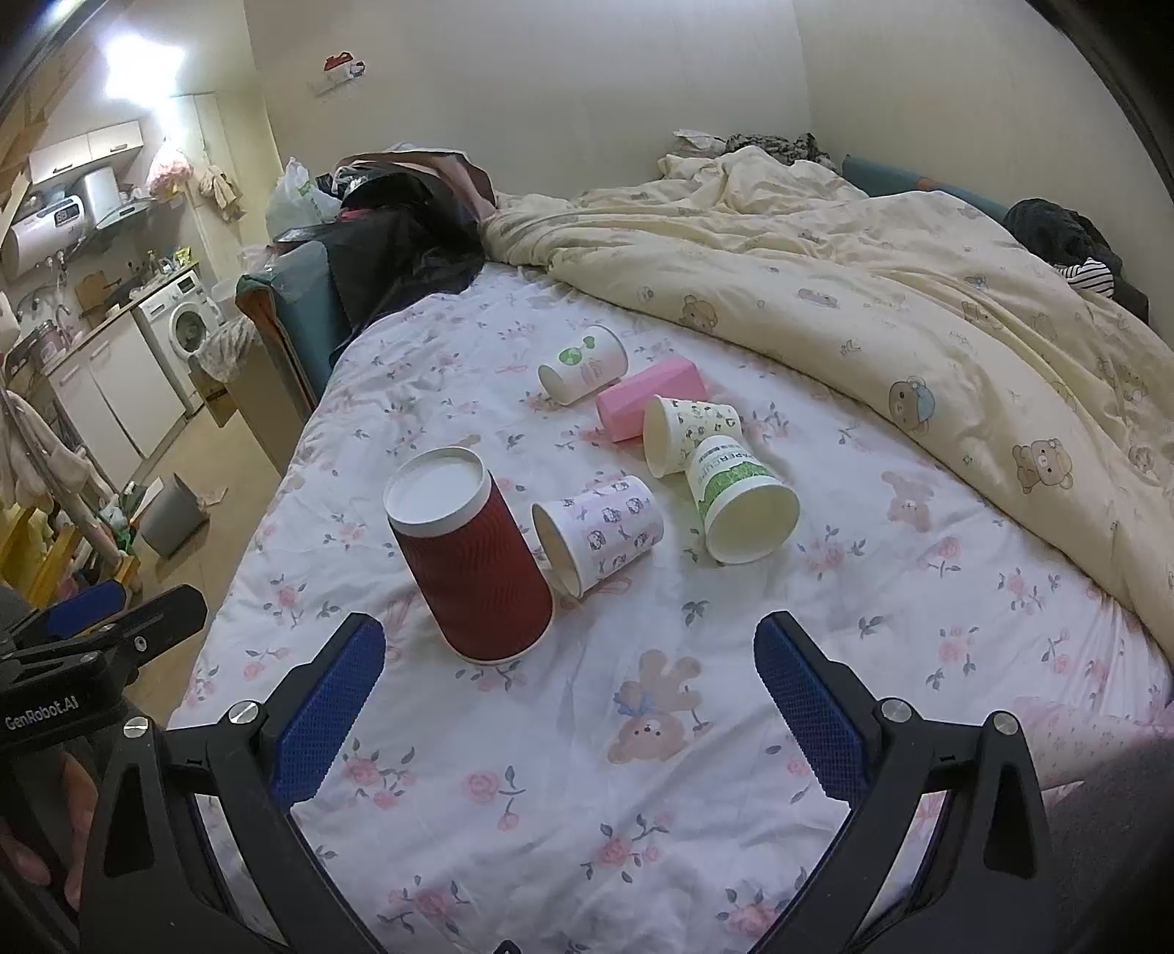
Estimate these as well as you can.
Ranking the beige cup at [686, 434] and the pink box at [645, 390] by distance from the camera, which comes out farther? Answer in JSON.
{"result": "pink box"}

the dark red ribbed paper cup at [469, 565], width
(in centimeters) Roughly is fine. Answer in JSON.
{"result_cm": 7}

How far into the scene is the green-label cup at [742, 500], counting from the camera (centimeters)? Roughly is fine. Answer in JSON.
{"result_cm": 28}

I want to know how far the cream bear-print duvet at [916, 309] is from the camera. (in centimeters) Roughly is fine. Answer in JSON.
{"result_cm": 40}

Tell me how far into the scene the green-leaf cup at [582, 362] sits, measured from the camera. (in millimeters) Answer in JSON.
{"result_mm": 454}

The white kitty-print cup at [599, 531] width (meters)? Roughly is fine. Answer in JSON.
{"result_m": 0.05}

